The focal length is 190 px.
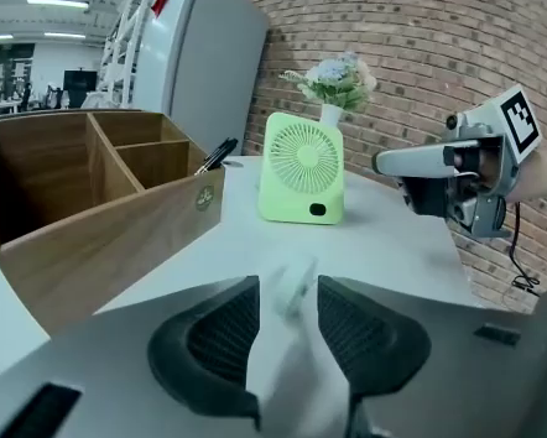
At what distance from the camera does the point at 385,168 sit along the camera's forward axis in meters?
0.16

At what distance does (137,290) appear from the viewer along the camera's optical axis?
0.13 meters

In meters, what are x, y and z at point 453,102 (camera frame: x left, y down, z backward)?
(-0.724, -0.437, -0.461)

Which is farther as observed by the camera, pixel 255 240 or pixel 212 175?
pixel 255 240

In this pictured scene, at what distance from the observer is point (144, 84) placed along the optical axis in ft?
2.26

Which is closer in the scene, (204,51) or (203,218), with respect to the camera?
(203,218)

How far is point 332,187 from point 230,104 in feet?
2.95

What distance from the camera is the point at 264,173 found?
0.25 meters

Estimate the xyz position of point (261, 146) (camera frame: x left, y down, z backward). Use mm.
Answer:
(78, -449, -1106)

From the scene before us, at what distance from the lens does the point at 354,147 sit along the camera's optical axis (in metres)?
0.78

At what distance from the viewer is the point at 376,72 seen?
0.60m

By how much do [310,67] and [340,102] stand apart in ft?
2.03

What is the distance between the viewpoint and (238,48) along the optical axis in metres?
0.71

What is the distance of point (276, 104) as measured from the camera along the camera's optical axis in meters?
0.95

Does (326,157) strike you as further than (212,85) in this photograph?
No

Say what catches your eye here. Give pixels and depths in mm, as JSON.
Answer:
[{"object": "tape measure", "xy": [290, 290], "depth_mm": 169}]

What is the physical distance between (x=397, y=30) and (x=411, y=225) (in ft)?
2.86

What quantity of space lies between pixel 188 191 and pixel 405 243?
1.075ft
